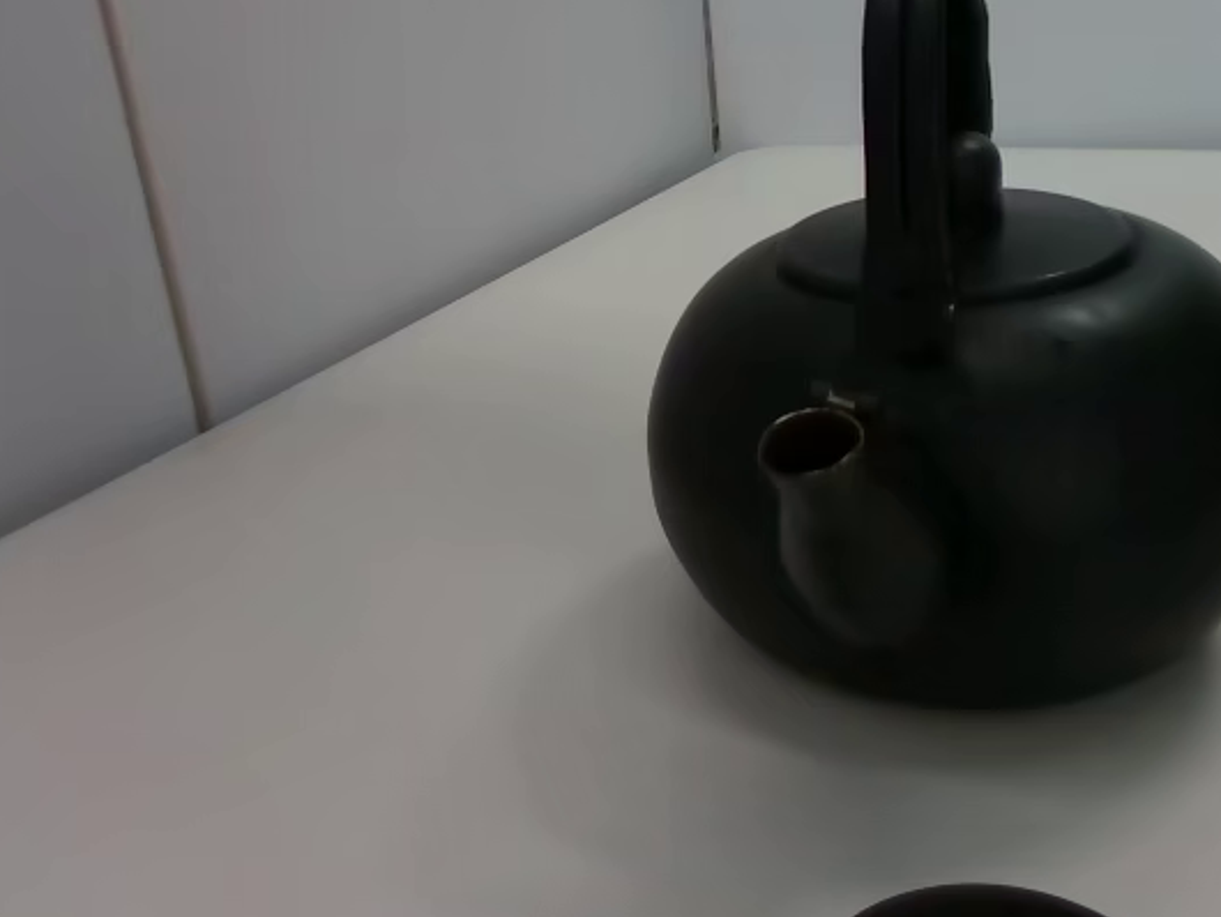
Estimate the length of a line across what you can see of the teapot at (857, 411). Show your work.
Real span ~ 11.1 cm
Edge pixels: (676, 548), (1121, 213)
Span in the image = sqrt((1121 - 676)**2 + (548 - 213)**2) = 557 px
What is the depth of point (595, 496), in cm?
38.8
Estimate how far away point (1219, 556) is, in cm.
25.4
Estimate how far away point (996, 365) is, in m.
0.24
